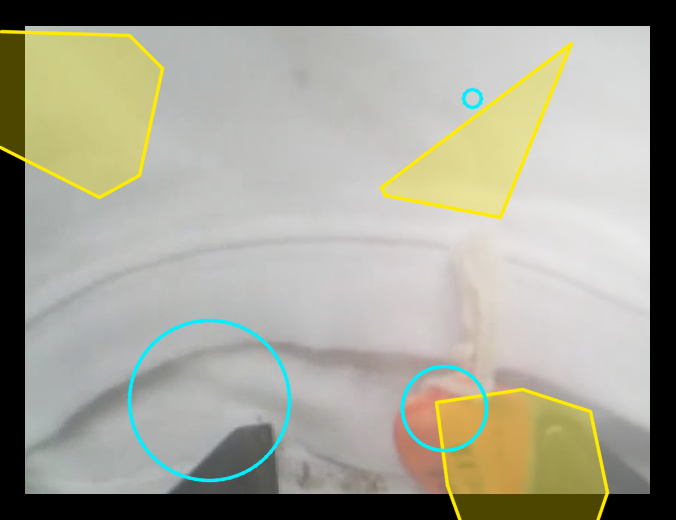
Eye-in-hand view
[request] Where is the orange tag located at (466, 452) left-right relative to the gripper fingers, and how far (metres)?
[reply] right: 0.01
